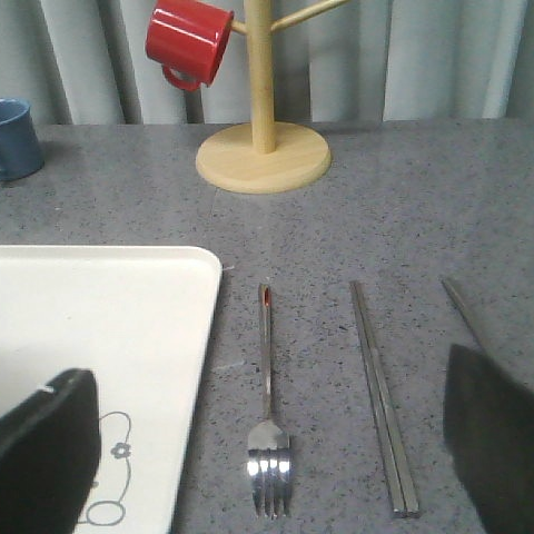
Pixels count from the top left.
<question>With respect to the gripper, is the tray at 31,312 located on the left or on the right?</question>
<answer>Left</answer>
<question>Given the gripper's current pointing direction, how far ahead of the fingertips is the tray at 31,312? Give it in cm.</question>
<answer>28.4 cm</answer>
